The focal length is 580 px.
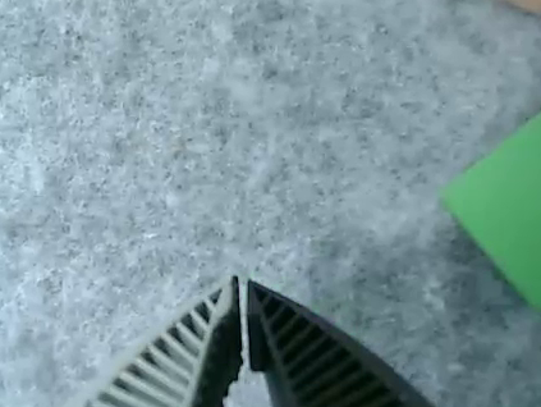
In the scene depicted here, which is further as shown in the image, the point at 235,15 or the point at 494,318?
the point at 235,15

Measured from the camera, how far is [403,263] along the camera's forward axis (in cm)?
14.2

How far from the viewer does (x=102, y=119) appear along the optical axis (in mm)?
177

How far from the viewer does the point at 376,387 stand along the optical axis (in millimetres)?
93

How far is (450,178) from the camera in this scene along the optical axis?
0.14 m

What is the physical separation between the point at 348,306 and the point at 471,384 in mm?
34

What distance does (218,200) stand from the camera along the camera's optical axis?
161 mm

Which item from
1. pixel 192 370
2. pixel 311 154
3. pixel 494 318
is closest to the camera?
pixel 192 370

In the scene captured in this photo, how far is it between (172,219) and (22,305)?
0.05m

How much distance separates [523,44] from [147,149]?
105 mm

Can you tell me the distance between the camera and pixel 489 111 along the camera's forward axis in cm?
14.3

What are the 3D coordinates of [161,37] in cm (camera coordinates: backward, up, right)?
(-17.6, 4.9, -3.2)

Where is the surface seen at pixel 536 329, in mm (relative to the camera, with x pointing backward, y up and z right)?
(-131, -29, 62)

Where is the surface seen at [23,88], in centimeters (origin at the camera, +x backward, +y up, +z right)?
(-18.8, 3.6, -7.8)

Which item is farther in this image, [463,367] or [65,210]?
[65,210]

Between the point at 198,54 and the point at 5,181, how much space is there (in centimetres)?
7.2

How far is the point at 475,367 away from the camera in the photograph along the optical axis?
0.13 meters

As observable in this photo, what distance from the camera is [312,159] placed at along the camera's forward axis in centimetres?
15.5

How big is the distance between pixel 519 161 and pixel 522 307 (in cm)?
3.4

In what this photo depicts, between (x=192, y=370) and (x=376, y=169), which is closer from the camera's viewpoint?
(x=192, y=370)

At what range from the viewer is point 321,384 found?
96mm

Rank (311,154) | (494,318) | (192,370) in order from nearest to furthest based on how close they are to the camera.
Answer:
(192,370) < (494,318) < (311,154)

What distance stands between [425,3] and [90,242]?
115mm
